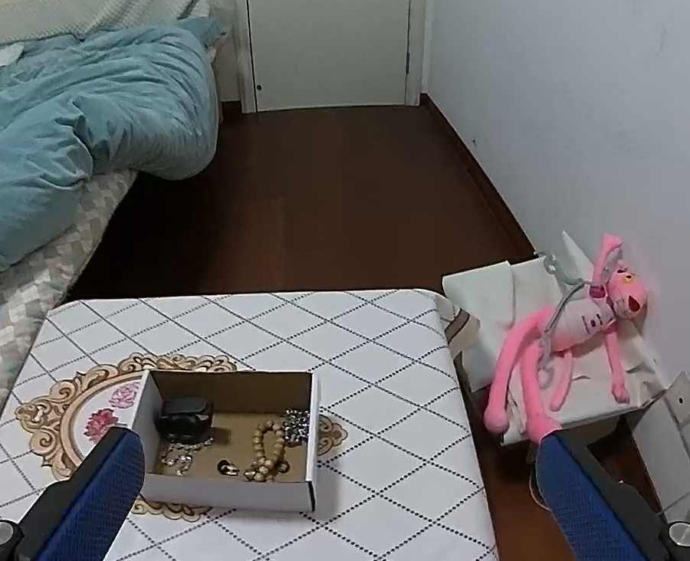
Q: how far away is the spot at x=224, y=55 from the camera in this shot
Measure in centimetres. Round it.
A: I'd say 215 centimetres.
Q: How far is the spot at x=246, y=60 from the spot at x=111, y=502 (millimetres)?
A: Just about 2440 millimetres.
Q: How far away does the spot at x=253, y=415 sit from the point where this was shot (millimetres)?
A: Roughly 501 millimetres from the viewpoint.
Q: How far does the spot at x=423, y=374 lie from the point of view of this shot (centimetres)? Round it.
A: The spot at x=423, y=374 sits about 55 centimetres away.
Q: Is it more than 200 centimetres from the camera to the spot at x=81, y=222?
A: no
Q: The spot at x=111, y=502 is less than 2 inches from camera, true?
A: no
